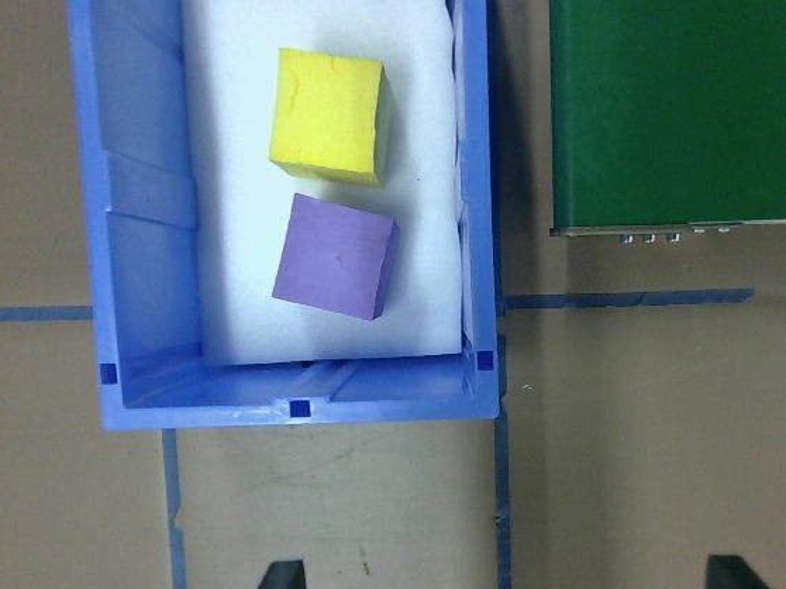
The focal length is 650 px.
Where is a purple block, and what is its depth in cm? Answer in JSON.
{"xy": [334, 257], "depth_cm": 37.0}
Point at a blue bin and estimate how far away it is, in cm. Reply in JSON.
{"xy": [138, 281], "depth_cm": 35.2}
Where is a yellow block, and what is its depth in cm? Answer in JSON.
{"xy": [328, 116], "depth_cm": 36.3}
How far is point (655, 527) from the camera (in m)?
0.480
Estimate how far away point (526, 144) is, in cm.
45.3
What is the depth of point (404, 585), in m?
0.483
